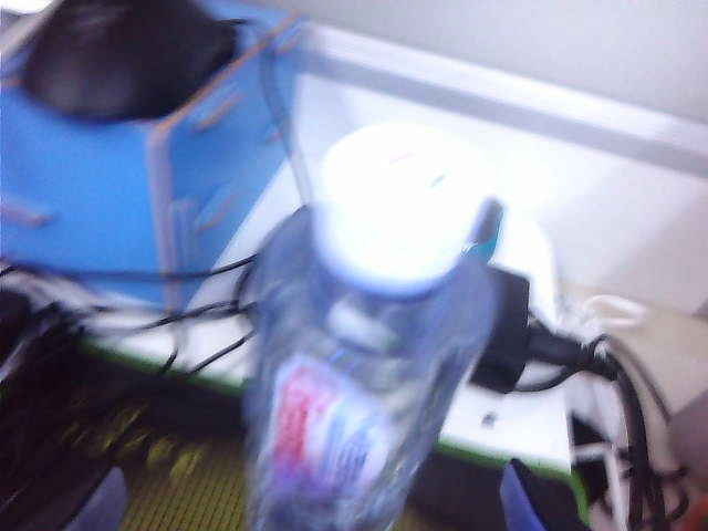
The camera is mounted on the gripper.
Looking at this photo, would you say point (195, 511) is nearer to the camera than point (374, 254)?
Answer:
no
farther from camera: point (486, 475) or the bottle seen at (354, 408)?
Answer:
point (486, 475)
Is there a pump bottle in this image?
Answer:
no
